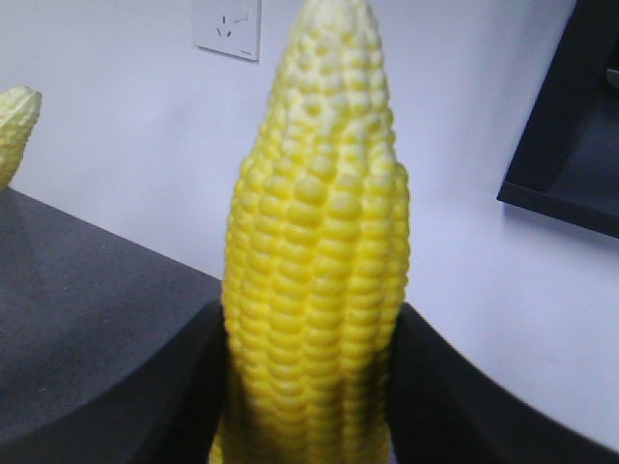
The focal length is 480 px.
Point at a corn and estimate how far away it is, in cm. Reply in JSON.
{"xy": [316, 239], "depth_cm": 9.0}
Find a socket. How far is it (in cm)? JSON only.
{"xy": [226, 24], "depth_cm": 56.9}
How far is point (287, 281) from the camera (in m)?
0.092
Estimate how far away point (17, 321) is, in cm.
66.5
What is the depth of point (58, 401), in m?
0.572
